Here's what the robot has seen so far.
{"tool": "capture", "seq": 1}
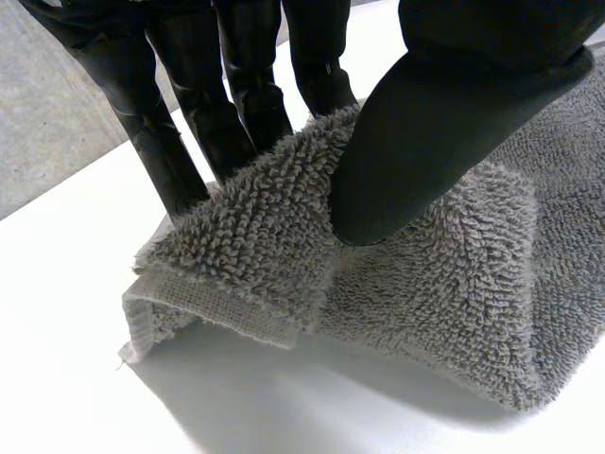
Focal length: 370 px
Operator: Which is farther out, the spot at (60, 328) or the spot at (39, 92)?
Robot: The farther one is the spot at (39, 92).
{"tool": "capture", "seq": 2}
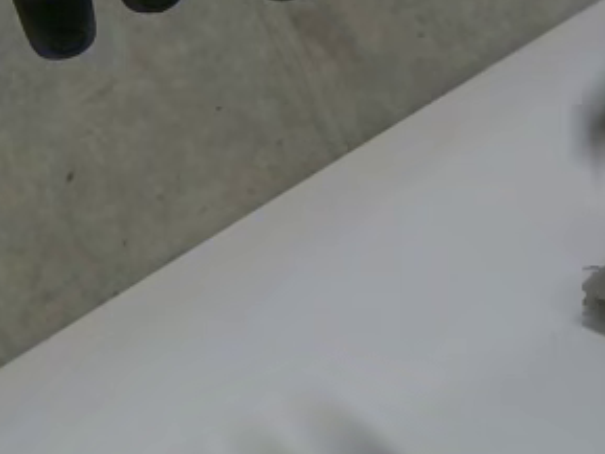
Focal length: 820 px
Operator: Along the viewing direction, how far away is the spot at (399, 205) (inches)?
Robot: I'd estimate 21.3 inches.
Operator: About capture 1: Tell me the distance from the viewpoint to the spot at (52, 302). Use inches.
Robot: The camera is 13.7 inches from the spot at (52, 302).
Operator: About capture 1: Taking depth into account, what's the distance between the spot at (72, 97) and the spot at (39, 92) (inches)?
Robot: Roughly 1.8 inches.
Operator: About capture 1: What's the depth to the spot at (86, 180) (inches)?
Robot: Roughly 22.5 inches from the viewpoint.
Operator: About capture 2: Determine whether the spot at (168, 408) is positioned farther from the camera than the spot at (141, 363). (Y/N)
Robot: N
